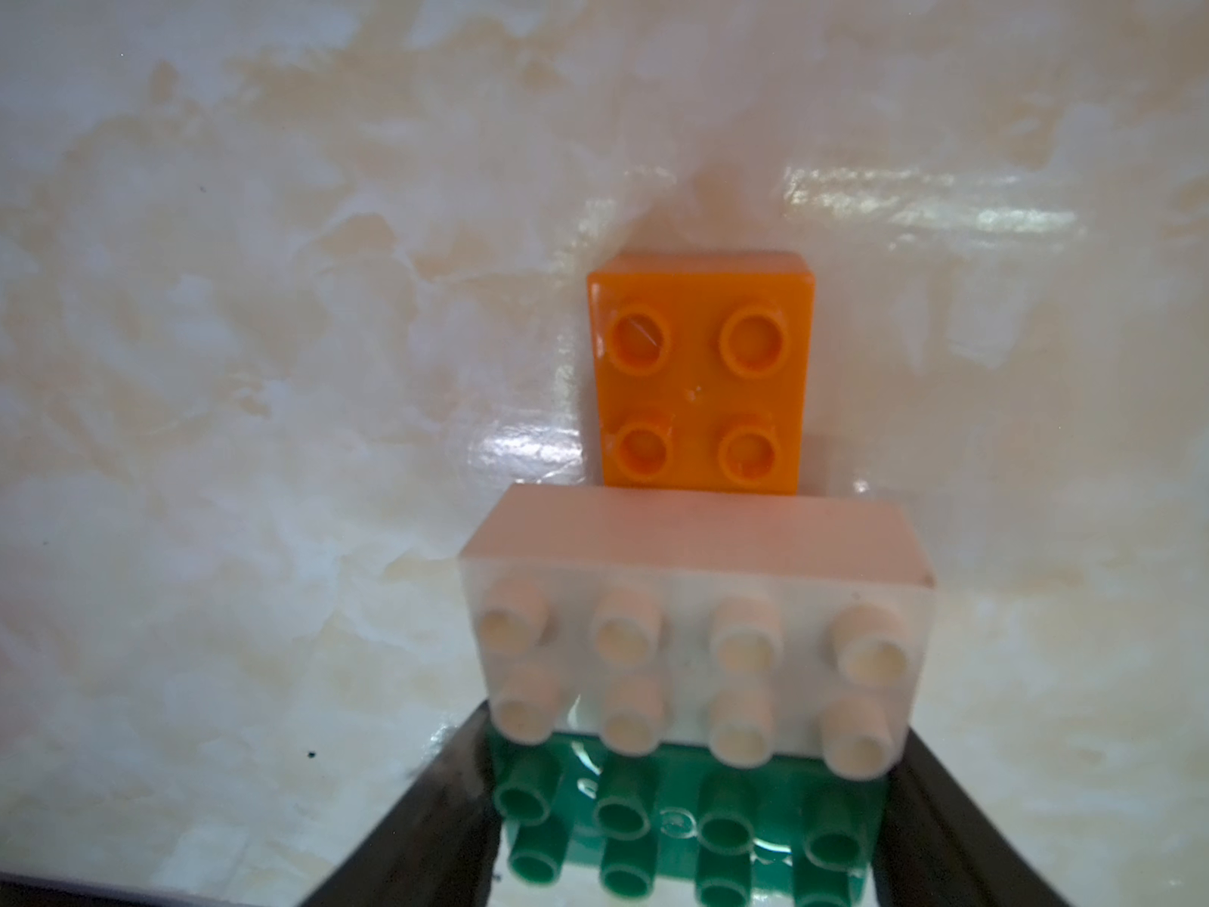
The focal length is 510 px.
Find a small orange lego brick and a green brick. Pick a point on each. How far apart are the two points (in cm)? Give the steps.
Small orange lego brick: pixel (699, 323), depth ≈ 6.9 cm
Green brick: pixel (785, 823), depth ≈ 7.5 cm
Difference across the image ≈ 6.9 cm
Depth difference = 7.5 − 6.9 = 0.6 cm
Distance = √(difference across the image² + depth difference²) = √(6.9² + 0.6²) = 6.9 cm
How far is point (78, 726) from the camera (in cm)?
14.2
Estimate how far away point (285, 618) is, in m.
0.120
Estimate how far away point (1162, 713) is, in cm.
11.2
